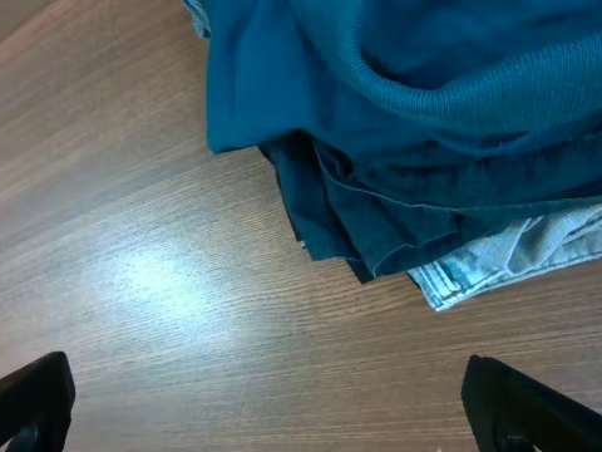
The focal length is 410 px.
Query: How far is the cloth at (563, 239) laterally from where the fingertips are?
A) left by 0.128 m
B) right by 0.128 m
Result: B
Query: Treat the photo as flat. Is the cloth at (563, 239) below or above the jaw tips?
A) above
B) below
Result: A
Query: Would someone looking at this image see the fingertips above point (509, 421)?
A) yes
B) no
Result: A
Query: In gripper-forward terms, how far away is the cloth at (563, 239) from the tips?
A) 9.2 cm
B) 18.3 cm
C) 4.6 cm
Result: A
